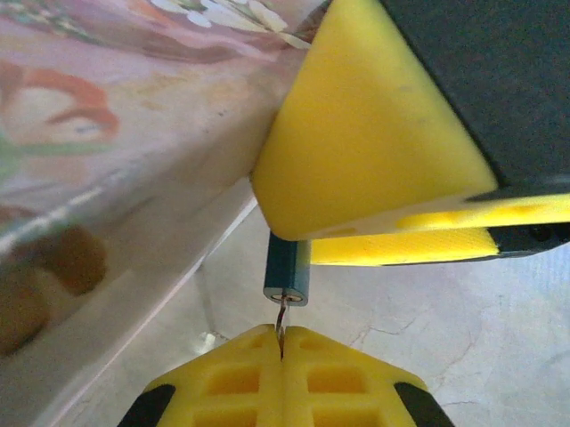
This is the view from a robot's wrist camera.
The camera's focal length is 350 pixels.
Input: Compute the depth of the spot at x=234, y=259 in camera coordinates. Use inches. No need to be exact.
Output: The depth is 6 inches.
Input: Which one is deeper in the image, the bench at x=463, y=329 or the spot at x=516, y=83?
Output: The bench at x=463, y=329 is farther.
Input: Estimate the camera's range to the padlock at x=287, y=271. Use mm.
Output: Somewhere near 88 millimetres.
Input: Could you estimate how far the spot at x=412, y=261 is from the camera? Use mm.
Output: Its depth is about 113 millimetres.
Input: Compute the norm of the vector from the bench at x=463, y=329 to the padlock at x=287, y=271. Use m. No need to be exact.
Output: Best guess: 0.14 metres.
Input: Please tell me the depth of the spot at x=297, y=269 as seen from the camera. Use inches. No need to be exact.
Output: I'd say 4 inches.
